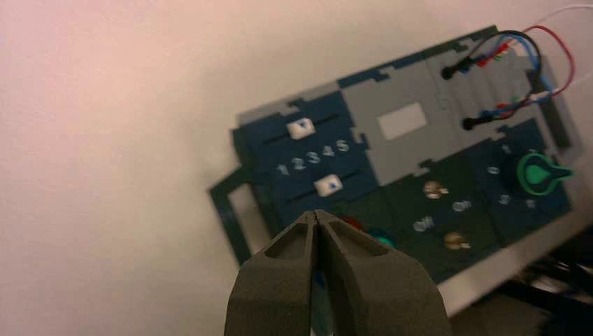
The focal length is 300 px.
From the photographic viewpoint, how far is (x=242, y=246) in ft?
0.85

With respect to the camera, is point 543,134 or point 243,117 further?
point 543,134

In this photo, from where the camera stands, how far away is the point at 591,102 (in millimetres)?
414

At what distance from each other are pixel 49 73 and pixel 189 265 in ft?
0.80

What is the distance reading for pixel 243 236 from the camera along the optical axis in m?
0.26

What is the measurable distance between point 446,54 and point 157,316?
38.8 cm

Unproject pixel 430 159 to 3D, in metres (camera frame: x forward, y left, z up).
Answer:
(0.298, -0.133, 0.009)

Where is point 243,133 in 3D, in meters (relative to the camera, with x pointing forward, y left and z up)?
(0.265, 0.045, 0.031)

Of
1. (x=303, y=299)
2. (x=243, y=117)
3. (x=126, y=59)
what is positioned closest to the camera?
(x=303, y=299)

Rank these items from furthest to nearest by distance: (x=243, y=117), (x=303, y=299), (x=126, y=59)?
1. (x=126, y=59)
2. (x=243, y=117)
3. (x=303, y=299)

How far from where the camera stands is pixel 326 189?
0.26 metres

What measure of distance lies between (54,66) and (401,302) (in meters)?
0.39

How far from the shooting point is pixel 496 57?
1.054 feet

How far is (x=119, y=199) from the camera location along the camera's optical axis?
301 mm

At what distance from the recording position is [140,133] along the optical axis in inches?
12.44

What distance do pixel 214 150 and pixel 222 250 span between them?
0.10 meters

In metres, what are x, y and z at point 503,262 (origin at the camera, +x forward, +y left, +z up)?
(0.342, -0.236, -0.106)

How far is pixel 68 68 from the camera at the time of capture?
12.25 inches

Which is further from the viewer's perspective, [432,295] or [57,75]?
[57,75]

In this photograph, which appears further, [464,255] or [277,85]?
[277,85]

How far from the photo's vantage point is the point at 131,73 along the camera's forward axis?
32.3cm

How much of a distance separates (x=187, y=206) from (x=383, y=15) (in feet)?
1.09

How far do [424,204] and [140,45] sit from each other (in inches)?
13.42
